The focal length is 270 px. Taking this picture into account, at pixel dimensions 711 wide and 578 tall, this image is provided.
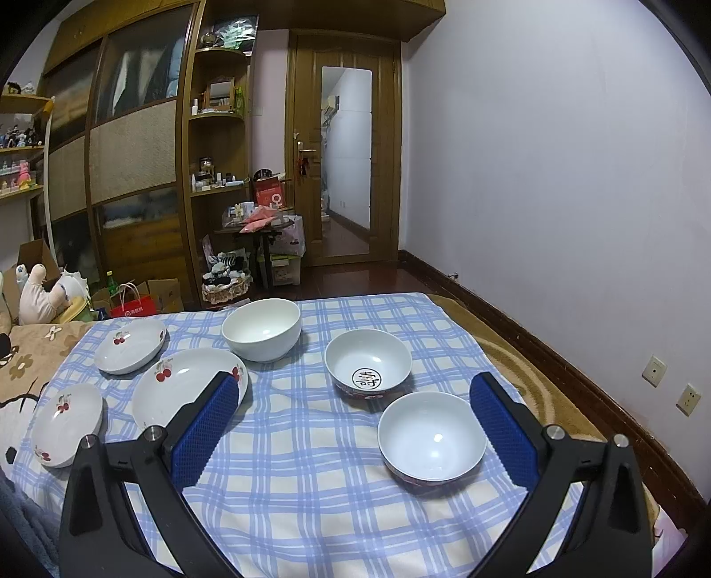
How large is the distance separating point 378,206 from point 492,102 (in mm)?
1262

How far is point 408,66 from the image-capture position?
1.660 m

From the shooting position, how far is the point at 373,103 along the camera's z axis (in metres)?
1.786

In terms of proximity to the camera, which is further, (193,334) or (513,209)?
(513,209)

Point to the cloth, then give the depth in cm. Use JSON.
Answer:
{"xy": [289, 480], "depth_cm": 23.0}

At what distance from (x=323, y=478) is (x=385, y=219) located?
2.153 metres

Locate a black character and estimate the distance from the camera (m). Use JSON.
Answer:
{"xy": [366, 379], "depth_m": 0.368}

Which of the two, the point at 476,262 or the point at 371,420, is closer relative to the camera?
the point at 371,420

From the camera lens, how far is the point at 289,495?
214 millimetres

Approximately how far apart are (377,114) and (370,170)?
483mm

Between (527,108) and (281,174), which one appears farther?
(281,174)

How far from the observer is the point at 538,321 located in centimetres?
104.4

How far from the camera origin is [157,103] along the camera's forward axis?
913 millimetres

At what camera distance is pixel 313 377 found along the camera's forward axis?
1.255 feet

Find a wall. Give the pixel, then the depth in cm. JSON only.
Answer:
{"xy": [556, 200], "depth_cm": 85.9}

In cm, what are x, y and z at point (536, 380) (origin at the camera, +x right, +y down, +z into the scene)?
(29.8, 14.1, 36.4)

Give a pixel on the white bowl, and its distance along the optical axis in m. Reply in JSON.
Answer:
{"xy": [261, 329], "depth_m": 0.470}

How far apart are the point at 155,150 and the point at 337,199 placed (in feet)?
4.638

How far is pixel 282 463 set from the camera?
0.249 metres

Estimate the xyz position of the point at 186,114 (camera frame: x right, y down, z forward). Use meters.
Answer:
(-0.883, -0.947, 0.998)

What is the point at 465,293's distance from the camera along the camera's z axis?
157.2cm
